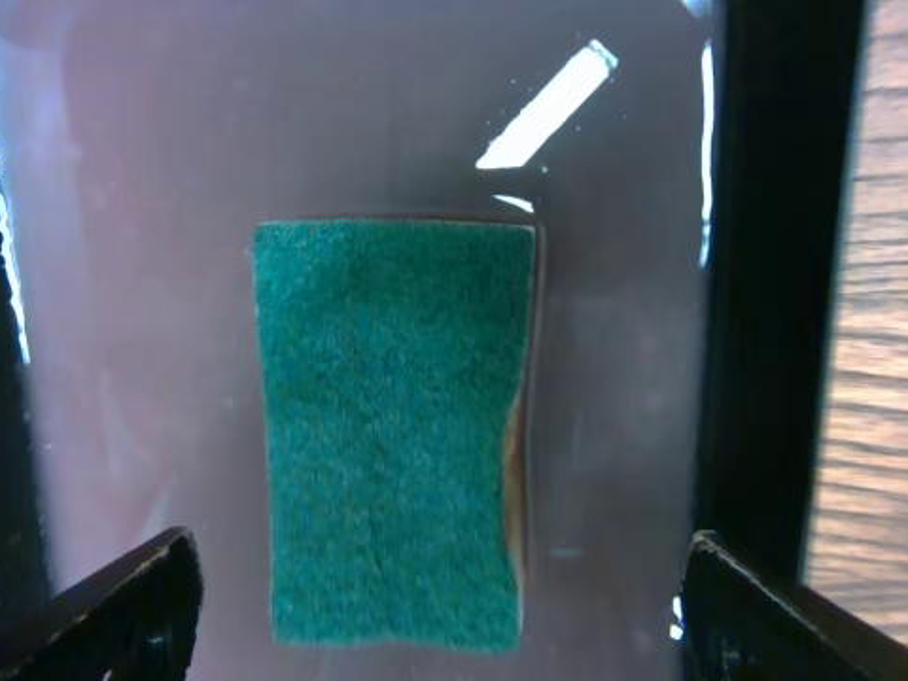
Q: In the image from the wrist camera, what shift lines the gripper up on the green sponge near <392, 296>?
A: That's 0.4 inches to the left and 1.2 inches up.
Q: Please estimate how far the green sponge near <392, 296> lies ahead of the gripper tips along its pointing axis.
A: That'd be 1.5 inches.
